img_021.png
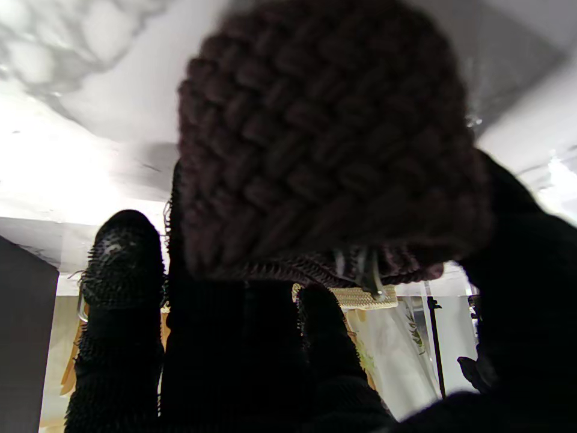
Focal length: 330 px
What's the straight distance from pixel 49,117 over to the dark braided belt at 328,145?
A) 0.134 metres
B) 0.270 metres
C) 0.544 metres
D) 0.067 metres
D

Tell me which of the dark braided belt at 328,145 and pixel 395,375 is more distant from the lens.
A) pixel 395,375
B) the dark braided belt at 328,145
A

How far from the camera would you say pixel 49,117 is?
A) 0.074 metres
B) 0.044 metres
A

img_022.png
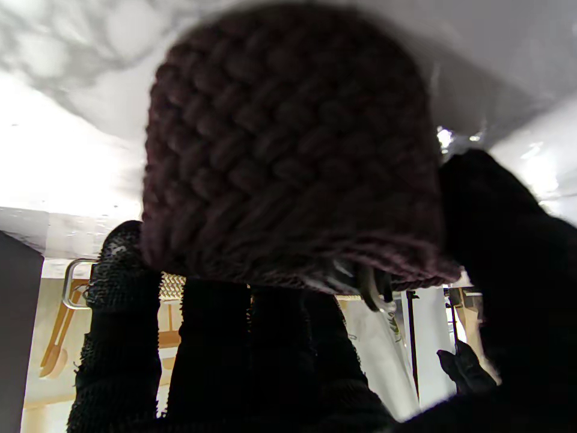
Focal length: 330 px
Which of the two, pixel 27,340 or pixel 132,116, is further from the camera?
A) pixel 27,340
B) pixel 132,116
A

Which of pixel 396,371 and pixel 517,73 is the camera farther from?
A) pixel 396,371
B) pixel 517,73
A

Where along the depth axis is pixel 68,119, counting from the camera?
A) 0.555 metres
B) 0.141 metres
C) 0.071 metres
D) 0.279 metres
C

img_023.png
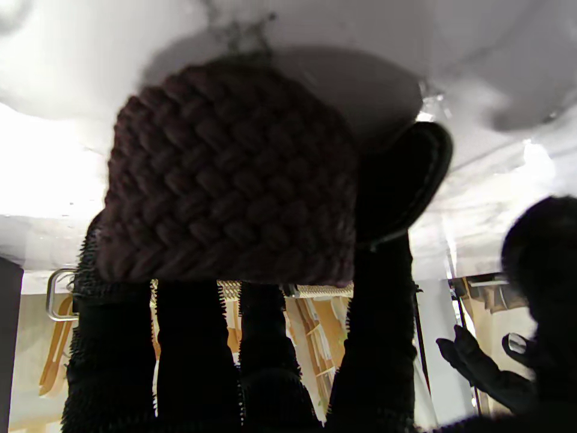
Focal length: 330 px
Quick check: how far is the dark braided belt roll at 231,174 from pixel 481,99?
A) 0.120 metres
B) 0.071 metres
B

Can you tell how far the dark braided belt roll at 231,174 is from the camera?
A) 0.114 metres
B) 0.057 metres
B

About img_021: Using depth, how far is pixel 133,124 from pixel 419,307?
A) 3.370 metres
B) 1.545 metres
B

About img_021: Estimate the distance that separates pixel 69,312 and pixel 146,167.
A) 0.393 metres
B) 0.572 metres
B

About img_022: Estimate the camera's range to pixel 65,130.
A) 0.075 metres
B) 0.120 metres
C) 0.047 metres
A

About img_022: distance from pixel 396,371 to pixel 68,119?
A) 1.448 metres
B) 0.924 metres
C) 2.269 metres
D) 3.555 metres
A

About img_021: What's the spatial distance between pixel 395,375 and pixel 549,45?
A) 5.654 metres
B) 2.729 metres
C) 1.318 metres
C

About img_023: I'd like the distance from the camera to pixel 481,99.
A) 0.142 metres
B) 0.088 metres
B

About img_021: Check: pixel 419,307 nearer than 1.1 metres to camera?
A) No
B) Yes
A

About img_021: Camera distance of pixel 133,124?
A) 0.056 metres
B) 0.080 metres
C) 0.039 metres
B

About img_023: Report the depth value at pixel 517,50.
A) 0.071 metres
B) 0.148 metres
A

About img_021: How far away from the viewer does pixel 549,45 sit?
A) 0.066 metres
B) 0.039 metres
A

